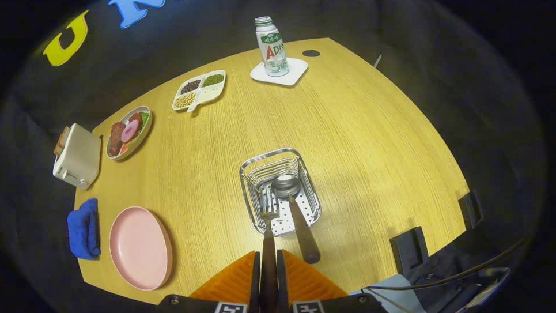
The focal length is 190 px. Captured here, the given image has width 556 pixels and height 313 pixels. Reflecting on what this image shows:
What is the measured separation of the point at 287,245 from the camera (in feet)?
0.818

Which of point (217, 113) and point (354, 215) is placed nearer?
point (354, 215)

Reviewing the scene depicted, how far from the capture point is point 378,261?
0.207 metres

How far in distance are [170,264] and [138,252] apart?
0.109 metres

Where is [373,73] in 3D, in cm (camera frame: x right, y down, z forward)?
(27.7, -28.5, 43.3)

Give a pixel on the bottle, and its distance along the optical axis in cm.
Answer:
(271, 46), 37.6 cm

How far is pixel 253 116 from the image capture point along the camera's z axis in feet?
1.299

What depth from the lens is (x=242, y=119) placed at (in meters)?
0.398

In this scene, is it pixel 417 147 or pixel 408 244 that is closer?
pixel 408 244

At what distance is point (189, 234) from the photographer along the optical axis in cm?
27.7

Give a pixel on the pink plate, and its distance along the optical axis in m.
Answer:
(140,247), 0.261 m

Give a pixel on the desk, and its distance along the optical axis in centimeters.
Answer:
(368, 138), 32.4 centimeters

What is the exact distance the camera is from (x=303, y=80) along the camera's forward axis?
0.441m

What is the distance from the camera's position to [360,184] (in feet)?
0.923

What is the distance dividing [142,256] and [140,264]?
2.5 centimetres

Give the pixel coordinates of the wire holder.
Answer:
(286,222)

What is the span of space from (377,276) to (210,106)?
0.545 m

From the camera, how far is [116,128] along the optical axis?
1.433ft

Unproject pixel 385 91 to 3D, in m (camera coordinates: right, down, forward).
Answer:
(0.272, -0.196, 0.387)

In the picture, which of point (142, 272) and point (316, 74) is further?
point (316, 74)

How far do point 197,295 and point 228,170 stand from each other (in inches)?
11.08
